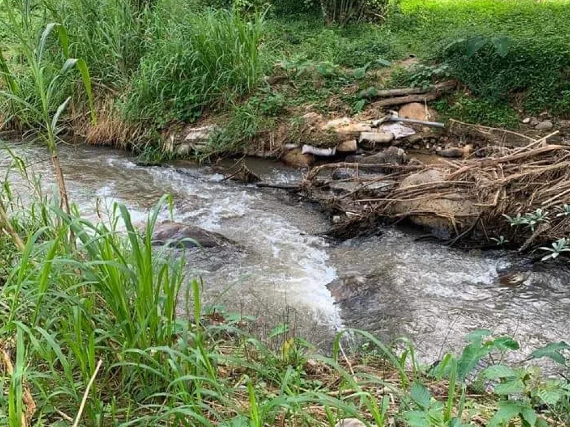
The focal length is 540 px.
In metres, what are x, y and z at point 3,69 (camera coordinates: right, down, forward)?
(-1.06, -0.54, 2.05)

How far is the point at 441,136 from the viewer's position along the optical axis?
572cm

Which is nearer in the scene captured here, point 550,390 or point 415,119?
point 550,390

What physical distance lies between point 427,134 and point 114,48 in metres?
3.87

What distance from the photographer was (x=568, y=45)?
5941mm

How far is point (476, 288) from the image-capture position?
3.56 metres

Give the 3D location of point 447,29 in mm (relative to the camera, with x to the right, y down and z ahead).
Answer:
(2219, -2515, 7411)

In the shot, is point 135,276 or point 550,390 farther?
point 135,276

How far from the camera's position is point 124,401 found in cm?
182

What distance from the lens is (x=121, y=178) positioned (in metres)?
5.57

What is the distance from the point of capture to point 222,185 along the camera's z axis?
5431mm

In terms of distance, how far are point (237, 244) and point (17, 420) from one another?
112 inches

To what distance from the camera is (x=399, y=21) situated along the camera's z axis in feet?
27.1

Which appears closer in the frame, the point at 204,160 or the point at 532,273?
the point at 532,273

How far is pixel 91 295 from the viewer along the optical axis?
2.01 meters

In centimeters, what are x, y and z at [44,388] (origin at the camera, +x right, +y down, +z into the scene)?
(-77, 56, 175)

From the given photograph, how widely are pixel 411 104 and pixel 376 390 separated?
457 centimetres

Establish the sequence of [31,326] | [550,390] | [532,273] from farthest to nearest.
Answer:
[532,273]
[31,326]
[550,390]

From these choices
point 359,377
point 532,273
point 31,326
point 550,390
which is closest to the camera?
point 550,390

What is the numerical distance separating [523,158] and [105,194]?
3670mm

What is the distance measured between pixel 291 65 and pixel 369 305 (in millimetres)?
3895

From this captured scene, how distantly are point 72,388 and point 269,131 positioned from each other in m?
4.55

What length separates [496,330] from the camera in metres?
3.08
